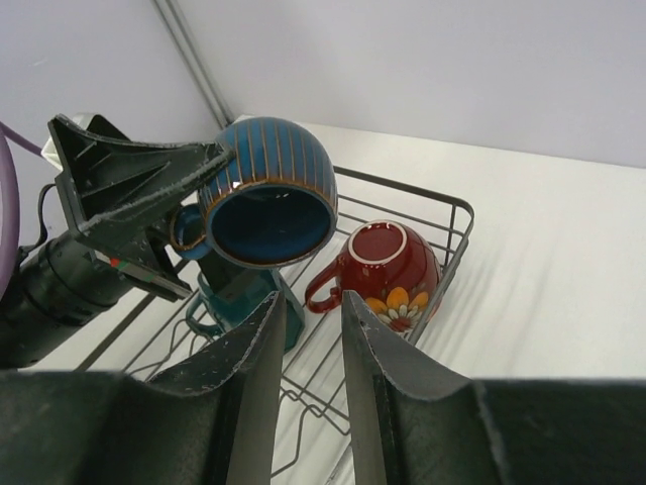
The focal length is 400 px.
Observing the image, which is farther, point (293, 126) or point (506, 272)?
point (506, 272)

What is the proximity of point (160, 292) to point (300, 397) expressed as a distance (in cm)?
20.6

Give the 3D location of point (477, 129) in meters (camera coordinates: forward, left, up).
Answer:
(0.559, -0.220, 0.165)

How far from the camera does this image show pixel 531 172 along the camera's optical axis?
519mm

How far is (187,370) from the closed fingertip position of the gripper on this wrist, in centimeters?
7.6

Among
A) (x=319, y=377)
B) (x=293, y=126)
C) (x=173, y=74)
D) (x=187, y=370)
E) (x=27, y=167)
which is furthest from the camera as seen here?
(x=173, y=74)

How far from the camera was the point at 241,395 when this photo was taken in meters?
0.06

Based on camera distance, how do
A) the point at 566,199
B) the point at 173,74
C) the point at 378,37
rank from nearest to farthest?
1. the point at 566,199
2. the point at 378,37
3. the point at 173,74

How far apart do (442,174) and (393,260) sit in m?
0.26

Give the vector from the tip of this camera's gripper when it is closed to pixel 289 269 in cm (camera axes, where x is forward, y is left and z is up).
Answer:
(37.3, 4.1, -1.1)

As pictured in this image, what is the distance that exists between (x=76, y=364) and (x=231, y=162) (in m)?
0.46

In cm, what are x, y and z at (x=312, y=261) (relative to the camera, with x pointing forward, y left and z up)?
(52.0, 1.4, -2.0)

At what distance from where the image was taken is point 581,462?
30 millimetres

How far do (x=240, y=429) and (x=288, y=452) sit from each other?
35.1 centimetres

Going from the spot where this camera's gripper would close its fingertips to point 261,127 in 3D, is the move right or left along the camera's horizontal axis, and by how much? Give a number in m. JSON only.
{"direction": "left", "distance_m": 0.030}

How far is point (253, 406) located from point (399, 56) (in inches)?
22.04

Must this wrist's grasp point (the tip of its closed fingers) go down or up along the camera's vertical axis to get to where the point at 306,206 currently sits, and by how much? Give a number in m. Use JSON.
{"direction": "up", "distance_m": 0.046}

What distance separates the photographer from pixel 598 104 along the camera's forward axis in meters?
0.45

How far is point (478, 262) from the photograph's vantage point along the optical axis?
0.45 m

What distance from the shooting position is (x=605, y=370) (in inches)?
13.71

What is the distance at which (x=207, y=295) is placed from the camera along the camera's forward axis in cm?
35.3

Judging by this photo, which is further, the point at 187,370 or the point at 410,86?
the point at 410,86

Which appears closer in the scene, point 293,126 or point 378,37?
point 293,126

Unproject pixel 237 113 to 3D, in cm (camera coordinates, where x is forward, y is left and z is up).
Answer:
(83.6, 18.0, 28.0)

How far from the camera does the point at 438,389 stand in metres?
0.07

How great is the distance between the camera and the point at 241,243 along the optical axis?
0.26m

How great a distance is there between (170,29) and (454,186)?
57.5 centimetres
